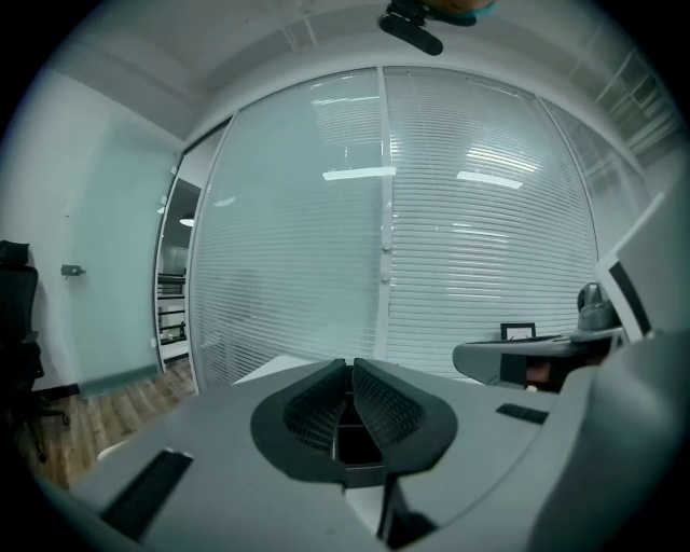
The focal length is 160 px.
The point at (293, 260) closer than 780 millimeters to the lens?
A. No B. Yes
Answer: B.
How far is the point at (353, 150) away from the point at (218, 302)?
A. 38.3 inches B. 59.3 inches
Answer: A.
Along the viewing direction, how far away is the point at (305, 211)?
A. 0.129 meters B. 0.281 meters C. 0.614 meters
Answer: C.
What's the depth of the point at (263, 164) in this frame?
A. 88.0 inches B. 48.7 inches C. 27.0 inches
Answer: C.
